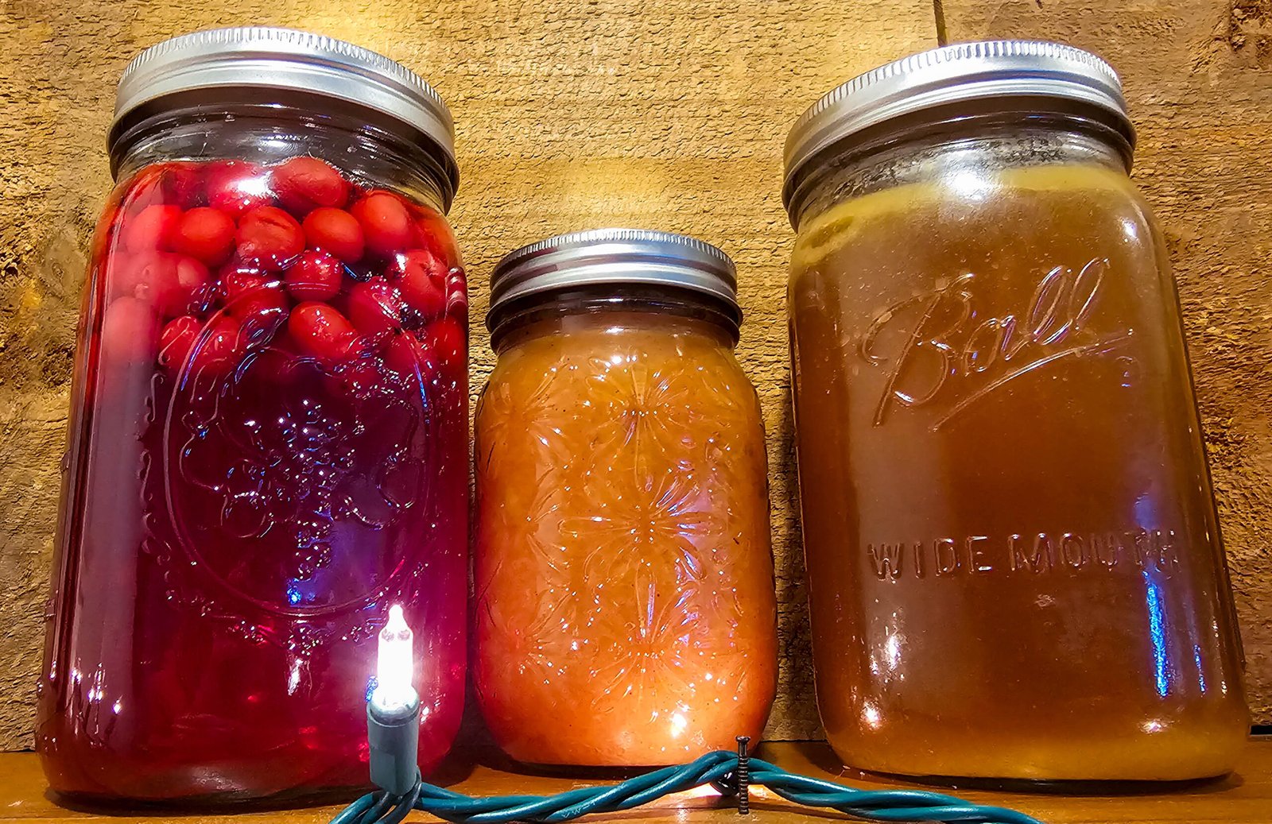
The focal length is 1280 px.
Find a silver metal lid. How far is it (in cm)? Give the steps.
Location: (954, 87)
Endpoints: (792, 127), (1107, 63)
Apparent size = √((1107 - 792)² + (127 - 63)²) = 321 px
Physical size ≈ 8.0 cm
Distance from the camera = focal length × physical size / apparent size = 1280 × 8.0 / 321 = 31.9 cm
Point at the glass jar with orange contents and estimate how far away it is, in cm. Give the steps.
Location: (621, 508)
Endpoints: (614, 229), (629, 763)
Apparent size = √((629 - 614)² + (763 - 229)²) = 534 px
Physical size ≈ 13.6 cm
Distance from the camera = focal length × physical size / apparent size = 1280 × 13.6 / 534 = 32.6 cm
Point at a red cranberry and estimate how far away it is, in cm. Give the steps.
Location: (308, 184)
Endpoints: (273, 179), (347, 191)
Apparent size = √((347 - 273)² + (191 - 179)²) = 75 px
Physical size ≈ 1.8 cm
Distance from the camera = focal length × physical size / apparent size = 1280 × 1.8 / 75 = 30.7 cm
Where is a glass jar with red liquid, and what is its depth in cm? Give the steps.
Location: (260, 429)
Endpoints: (222, 798), (304, 35)
Apparent size = √((304 - 222)² + (798 - 35)²) = 767 px
Physical size ≈ 17.3 cm
Distance from the camera = focal length × physical size / apparent size = 1280 × 17.3 / 767 = 28.9 cm
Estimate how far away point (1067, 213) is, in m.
0.304
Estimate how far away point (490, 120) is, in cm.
40.5
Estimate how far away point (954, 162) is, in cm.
31.5
